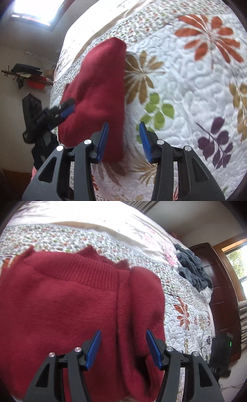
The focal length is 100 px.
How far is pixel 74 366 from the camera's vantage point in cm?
5.1

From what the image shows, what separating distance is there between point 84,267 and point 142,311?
0.440 ft

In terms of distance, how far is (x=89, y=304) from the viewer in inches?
5.76

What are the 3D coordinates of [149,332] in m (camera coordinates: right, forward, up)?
(0.029, 0.102, -0.030)

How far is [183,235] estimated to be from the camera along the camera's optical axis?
121.2 centimetres

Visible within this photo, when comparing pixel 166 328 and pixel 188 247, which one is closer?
pixel 166 328

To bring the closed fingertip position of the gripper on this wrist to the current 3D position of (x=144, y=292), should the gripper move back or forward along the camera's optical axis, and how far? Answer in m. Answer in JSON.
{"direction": "forward", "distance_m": 0.029}

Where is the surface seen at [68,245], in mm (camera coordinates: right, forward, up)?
(-141, 175, 156)

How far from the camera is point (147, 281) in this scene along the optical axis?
0.563 feet

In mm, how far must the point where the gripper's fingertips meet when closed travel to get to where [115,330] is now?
21

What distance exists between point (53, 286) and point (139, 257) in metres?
0.309

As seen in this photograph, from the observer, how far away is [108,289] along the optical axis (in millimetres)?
173

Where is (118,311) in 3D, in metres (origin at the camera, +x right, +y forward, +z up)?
(-0.008, 0.158, -0.009)

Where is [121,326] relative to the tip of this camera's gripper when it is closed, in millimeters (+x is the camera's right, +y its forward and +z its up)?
(-3, 18, 2)

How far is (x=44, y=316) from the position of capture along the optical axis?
0.330 feet

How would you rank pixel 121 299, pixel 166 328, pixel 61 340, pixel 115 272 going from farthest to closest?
pixel 166 328, pixel 115 272, pixel 121 299, pixel 61 340

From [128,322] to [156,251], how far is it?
1.446ft

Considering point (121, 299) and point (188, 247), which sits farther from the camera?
point (188, 247)

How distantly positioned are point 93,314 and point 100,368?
84 millimetres

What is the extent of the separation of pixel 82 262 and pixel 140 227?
0.564m

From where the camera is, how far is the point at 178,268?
520mm

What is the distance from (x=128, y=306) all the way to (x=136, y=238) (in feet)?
1.322

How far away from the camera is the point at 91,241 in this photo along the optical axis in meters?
0.210

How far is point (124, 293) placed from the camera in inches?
6.85

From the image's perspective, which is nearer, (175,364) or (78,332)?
(175,364)

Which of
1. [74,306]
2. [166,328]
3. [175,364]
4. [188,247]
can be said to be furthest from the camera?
[188,247]

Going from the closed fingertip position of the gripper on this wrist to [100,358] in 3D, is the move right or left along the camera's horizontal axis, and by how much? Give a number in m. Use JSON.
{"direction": "left", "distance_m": 0.032}
